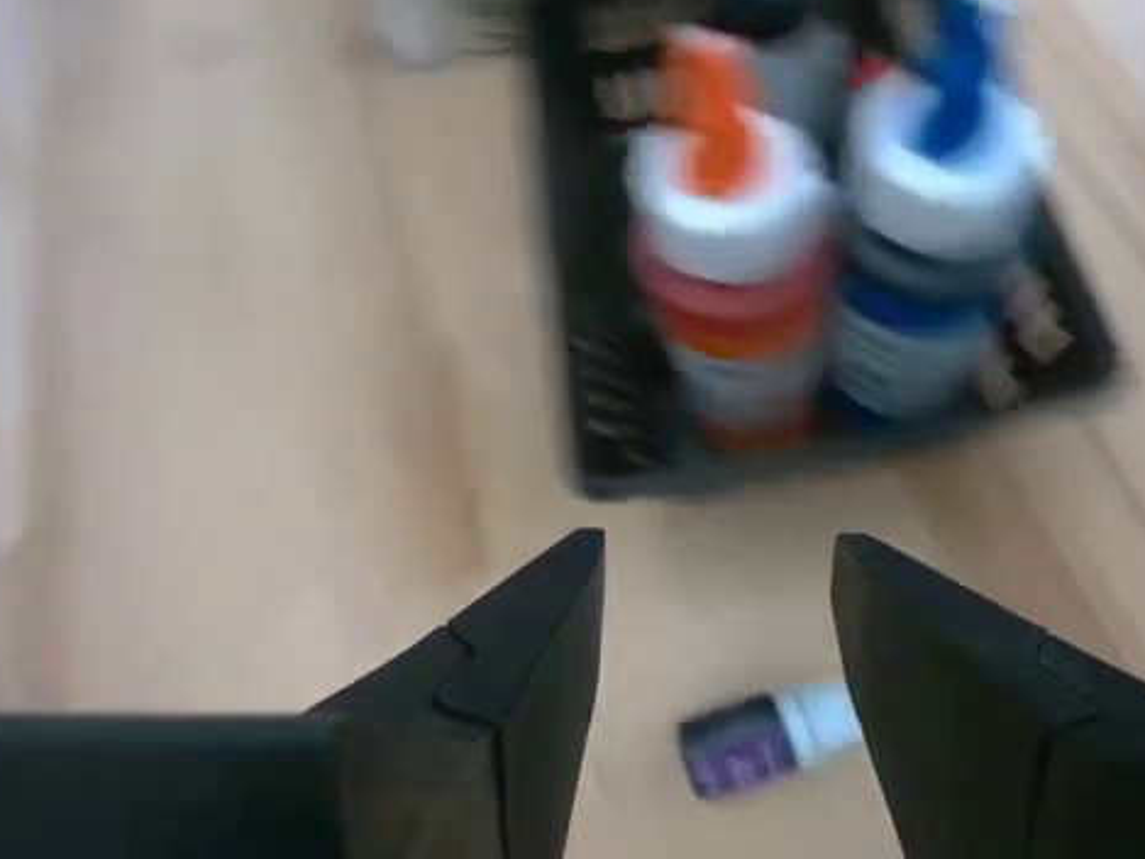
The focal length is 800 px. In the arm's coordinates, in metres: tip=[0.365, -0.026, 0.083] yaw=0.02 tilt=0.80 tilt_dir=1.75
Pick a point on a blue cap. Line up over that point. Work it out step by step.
Blue cap: pixel (955, 67)
Where the gripper would land: (766, 658)
Error right in the image ≈ 0.036 m
Error up in the image ≈ 0.067 m
Image right, in the arm's axes = (cos(yaw), sin(yaw)) = (cos(0.02), sin(0.02)) = (1.000, 0.020)
Image up, in the arm's axes = (-sin(yaw), cos(yaw)) = (-0.020, 1.000)
Move = error right × image right + error up × image up = 0.036 × (1.000, 0.020) + 0.067 × (-0.020, 1.000) = (0.035, 0.068) m
Target = tip + move = (0.365, -0.026) + (0.035, 0.068) = (0.400, 0.042) m
Distance to move = √(0.035² + 0.068²) = 0.076 m
Lined up before the move (within 0.02 m)? 0.076 ≥ 0.02, so no
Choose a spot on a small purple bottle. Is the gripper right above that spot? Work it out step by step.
Small purple bottle: pixel (767, 738)
Where the gripper would land: (766, 658)
Error right in the image ≈ 0.000 m
Error up in the image ≈ -0.019 m
Image right, in the arm's axes = (cos(yaw), sin(yaw)) = (cos(0.02), sin(0.02)) = (1.000, 0.020)
Image up, in the arm's axes = (-sin(yaw), cos(yaw)) = (-0.020, 1.000)
Move = error right × image right + error up × image up = 0.000 × (1.000, 0.020) + (-0.019) × (-0.020, 1.000) = (0.000, -0.019) m
Target = tip + move = (0.365, -0.026) + (0.000, -0.019) = (0.365, -0.045) m
Distance to move = √(0.000² + (-0.019)²) = 0.019 m
Lined up (within 0.02 m)? 0.019 < 0.02, so yes
